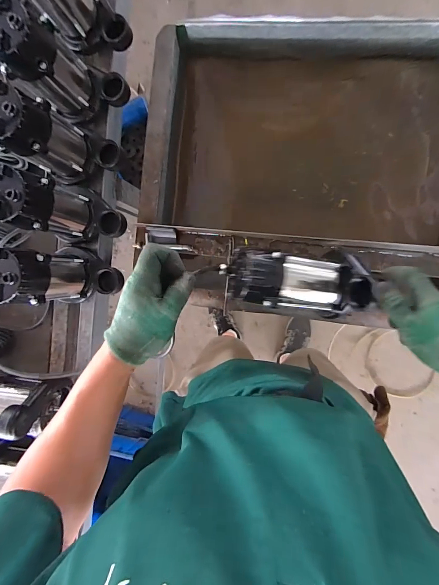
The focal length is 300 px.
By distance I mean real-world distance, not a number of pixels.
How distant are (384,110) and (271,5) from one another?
1.060m

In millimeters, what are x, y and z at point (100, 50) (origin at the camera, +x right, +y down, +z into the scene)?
(-250, -510, 611)

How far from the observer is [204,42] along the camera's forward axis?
63.2 cm

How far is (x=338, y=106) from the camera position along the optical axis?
0.701m

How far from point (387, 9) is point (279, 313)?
1.463 meters

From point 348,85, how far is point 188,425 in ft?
2.586

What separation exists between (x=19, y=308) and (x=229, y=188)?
590 mm

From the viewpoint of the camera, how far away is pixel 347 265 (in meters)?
0.479

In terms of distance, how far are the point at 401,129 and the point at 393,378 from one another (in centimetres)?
98.8

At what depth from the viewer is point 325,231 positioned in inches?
30.23

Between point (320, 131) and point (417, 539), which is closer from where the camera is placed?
point (417, 539)

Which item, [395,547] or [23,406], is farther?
[23,406]

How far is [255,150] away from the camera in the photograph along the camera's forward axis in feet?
2.583

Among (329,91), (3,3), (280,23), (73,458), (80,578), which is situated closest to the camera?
(80,578)

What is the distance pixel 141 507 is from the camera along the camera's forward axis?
0.231m

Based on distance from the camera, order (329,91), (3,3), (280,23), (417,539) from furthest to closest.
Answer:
(329,91), (280,23), (3,3), (417,539)

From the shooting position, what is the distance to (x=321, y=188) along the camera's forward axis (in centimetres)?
76.5

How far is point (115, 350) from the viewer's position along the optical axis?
33.0 centimetres

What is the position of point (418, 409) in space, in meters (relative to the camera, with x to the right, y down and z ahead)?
(0.854, 0.496, 1.278)

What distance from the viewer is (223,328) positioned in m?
1.290

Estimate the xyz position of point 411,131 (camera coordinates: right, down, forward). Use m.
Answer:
(0.448, -0.378, 0.678)

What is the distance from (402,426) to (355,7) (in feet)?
5.885

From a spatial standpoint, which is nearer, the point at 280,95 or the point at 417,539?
the point at 417,539
